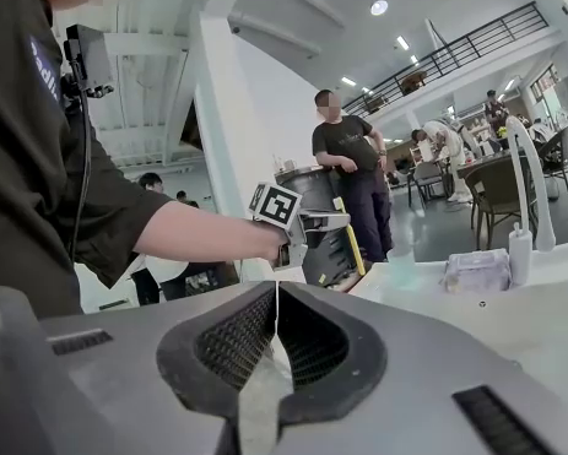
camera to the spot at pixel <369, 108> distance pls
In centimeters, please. Around 531.9 centimeters
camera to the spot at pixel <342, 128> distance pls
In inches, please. Around 51.5 inches
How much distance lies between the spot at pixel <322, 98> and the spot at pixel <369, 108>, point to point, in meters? Around 5.801 meters
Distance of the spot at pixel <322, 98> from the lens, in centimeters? Around 123.0 centimeters
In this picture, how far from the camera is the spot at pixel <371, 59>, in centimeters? Around 501.1 centimeters
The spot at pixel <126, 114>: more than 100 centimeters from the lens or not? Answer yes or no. Yes
